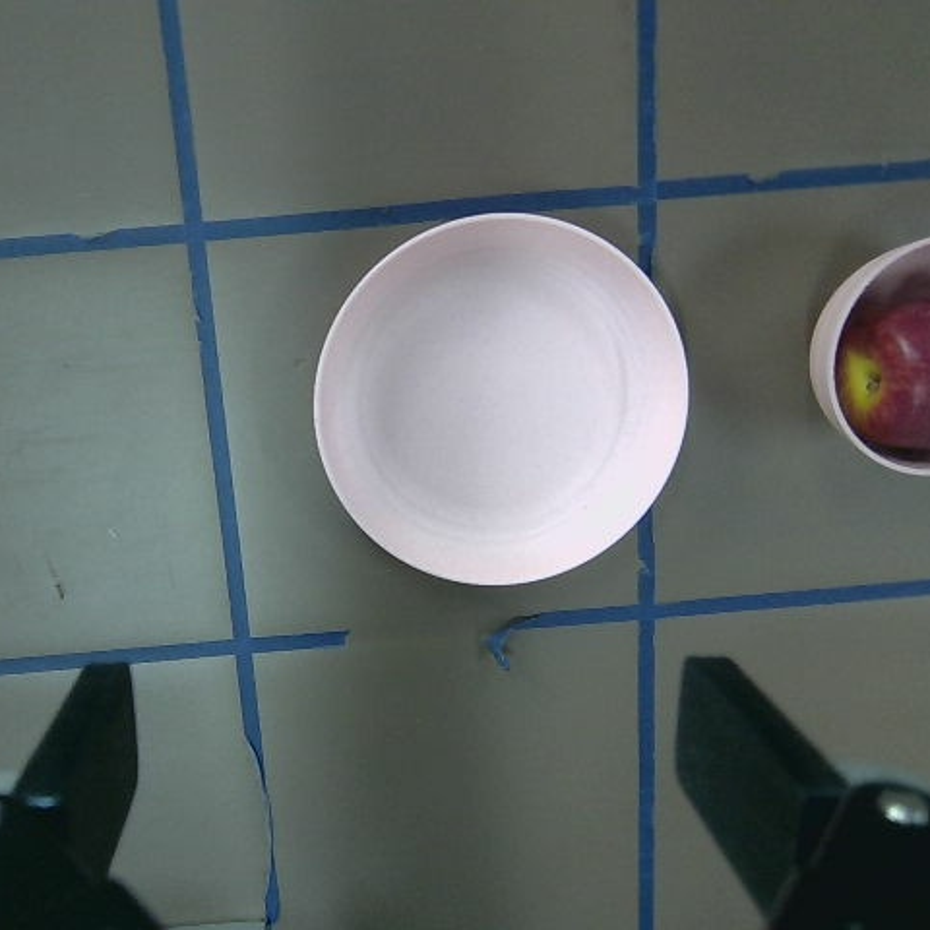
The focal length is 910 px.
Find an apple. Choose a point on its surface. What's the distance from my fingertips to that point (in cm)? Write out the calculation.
Where the fingertips would meet: at (404, 681), depth ≈ 15.9 cm
Apple: at (890, 353), depth ≈ 44.9 cm
Forward = object depth - fingertip depth = 44.9 - 15.9 = 29.0 cm
Right of the fingertips ≈ 26.2 cm
Down from the fingertips ≈ -9.2 cm
Distance = sqrt(forward^2 + right^2 + down^2) = sqrt(29.0^2 + 26.2^2 + (-9.2)^2) = 40.2 cm
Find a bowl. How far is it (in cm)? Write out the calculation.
Position in the image: (502, 386)
Edges: (314, 399), (686, 399)
Size in pixels = 686 - 314 = 372 px
Real size ≈ 19.7 cm
Depth = focal length * real size / size in pixels = 910 * 19.7 / 372 = 48.2 cm
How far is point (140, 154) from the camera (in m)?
0.472
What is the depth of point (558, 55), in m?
0.464
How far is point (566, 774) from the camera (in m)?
0.563
